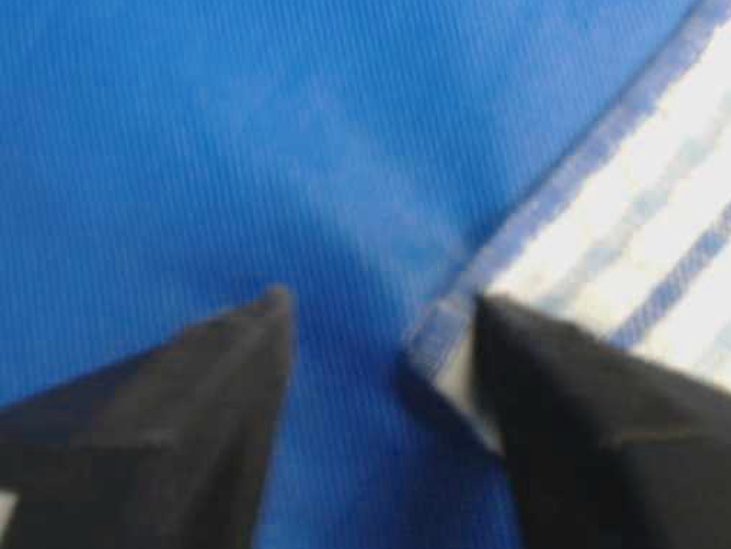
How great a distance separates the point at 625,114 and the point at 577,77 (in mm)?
11

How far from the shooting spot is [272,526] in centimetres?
15.1

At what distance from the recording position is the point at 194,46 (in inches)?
6.46

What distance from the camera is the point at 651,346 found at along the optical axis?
16.1 cm

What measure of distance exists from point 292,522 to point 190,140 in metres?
0.068

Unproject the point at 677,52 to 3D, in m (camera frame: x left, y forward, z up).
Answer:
(-0.058, 0.173, 0.042)

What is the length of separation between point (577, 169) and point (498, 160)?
0.048 feet

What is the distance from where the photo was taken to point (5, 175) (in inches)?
6.19

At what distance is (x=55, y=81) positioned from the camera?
16.1 centimetres

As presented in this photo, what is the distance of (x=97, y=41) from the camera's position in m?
0.163

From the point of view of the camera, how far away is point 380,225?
16.1 centimetres

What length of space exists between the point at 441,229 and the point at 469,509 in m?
0.048

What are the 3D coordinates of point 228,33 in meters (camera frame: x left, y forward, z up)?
(0.025, 0.165, 0.043)

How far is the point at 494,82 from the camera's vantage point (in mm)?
168

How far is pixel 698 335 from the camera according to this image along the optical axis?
0.162m

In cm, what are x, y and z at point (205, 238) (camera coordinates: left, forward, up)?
(2.8, 15.8, 0.6)

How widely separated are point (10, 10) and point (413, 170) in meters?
0.077

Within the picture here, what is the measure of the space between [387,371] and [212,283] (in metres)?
0.034
